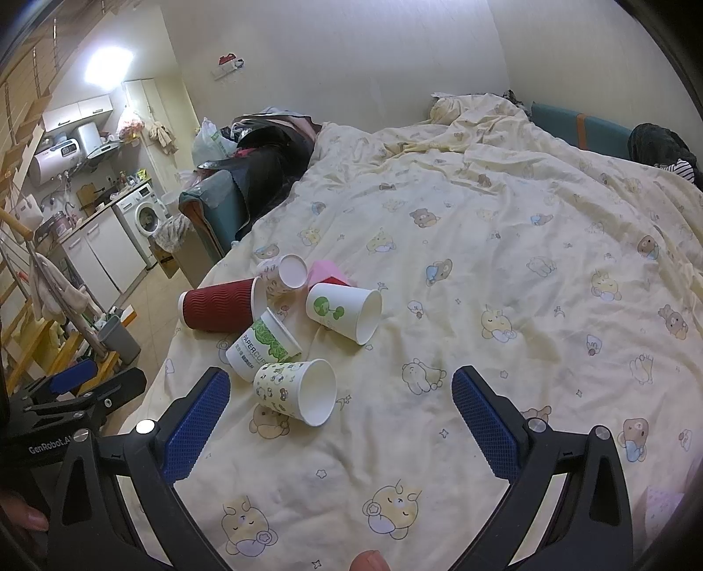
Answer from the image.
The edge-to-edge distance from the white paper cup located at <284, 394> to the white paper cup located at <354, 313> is 4 centimetres.
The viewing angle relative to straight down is 52 deg.
